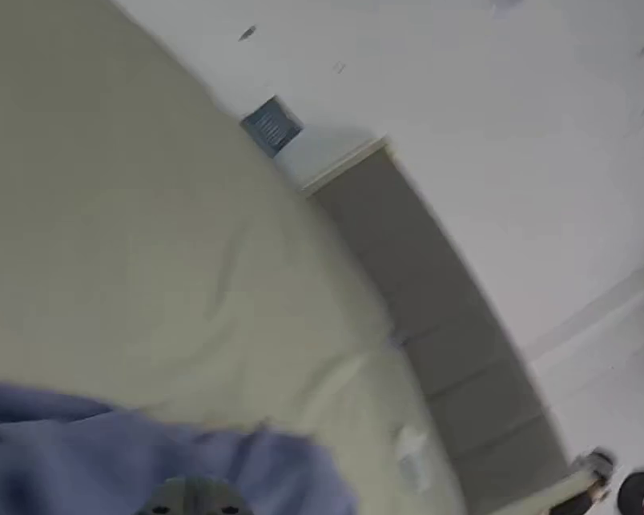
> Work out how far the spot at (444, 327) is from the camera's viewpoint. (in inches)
45.7in, roughly.
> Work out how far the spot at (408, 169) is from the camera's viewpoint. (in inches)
70.6in, roughly.
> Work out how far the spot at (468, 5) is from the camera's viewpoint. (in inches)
50.9in, roughly.
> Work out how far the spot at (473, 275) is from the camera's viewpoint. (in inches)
47.5in, roughly.
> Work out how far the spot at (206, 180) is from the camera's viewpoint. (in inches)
24.9in, roughly.
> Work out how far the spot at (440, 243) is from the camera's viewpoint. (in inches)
50.1in, roughly.
